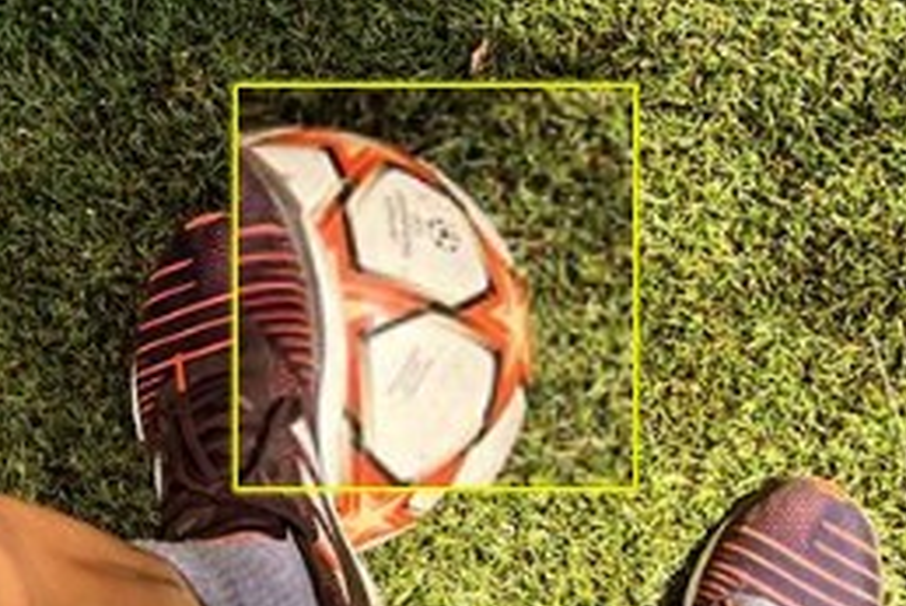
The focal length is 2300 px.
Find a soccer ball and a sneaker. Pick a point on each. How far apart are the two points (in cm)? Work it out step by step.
Soccer ball: at (400, 324), depth: about 118.4 cm
Sneaker: at (260, 464), depth: about 121.9 cm
Offset across the image: about 10.6 cm
Depth offset = 121.9 - 118.4 = 3.5 cm
Total distance = sqrt(offset across the image^2 + depth offset^2) = sqrt(10.6^2 + 3.5^2) = 11.2 cm
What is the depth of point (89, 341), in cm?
122.5
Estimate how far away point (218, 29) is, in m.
1.204
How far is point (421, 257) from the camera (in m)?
1.184
